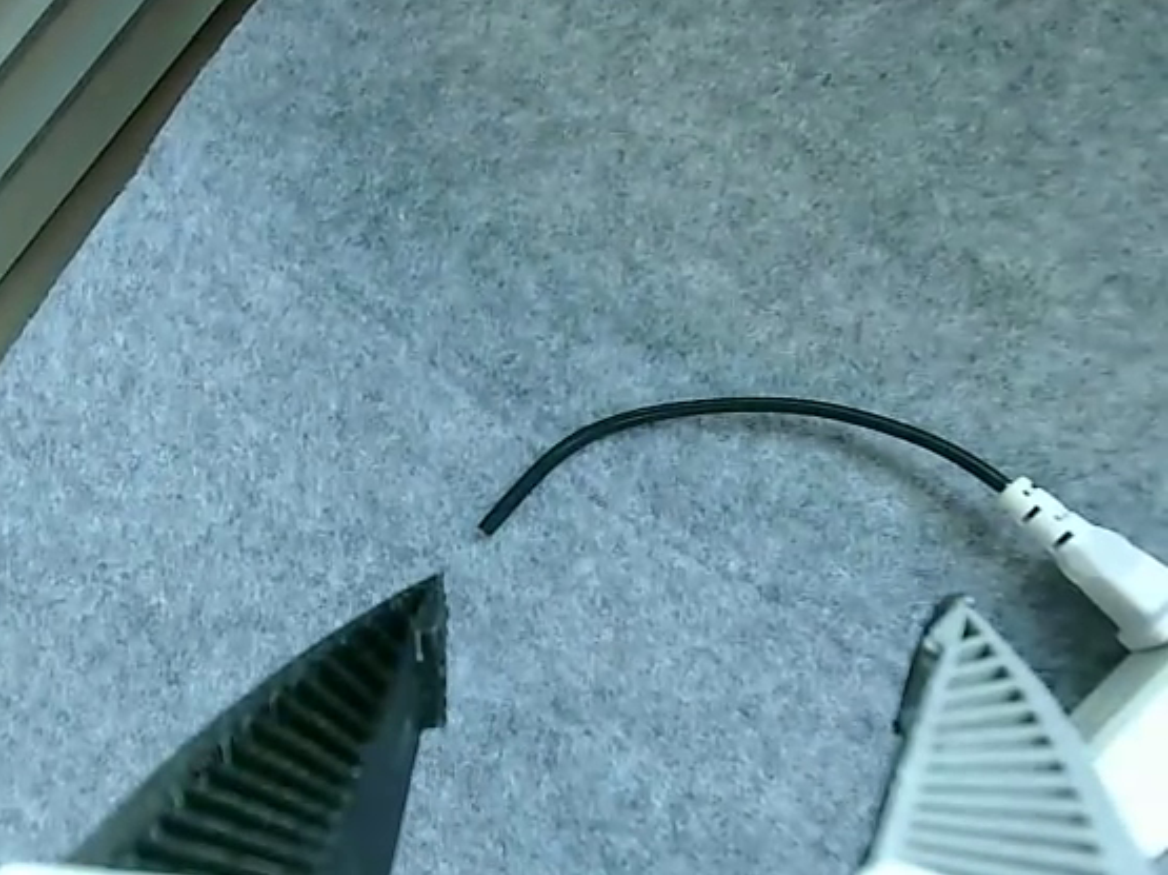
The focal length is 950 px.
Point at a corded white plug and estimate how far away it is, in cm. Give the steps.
Position in the image: (1114, 571)
Edges: (1070, 579), (1120, 535)
Size in pixels = √((1120 − 1070)² + (579 − 535)²) = 67 px
True size ≈ 1.2 cm
Distance = focal length × true size / size in pixels = 950 × 1.2 / 67 = 17.0 cm
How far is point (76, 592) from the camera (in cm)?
26.1
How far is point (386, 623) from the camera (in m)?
0.120
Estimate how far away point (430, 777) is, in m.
0.226
